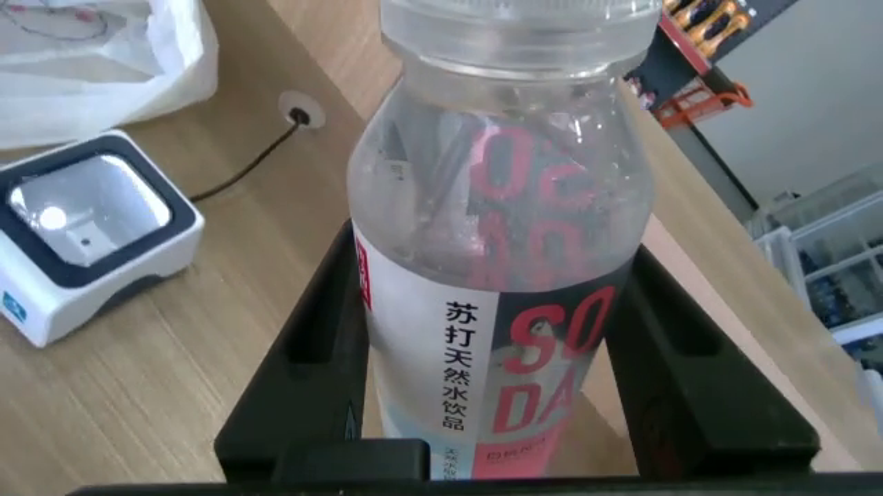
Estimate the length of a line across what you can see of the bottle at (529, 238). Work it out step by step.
Physical span ≈ 5.4 cm
Edge pixels: (354, 230), (638, 244)
Span in pixels = √((638 − 354)² + (244 − 230)²) = 284 px
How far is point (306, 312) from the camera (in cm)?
9.3
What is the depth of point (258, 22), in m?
0.559
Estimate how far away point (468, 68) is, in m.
0.068
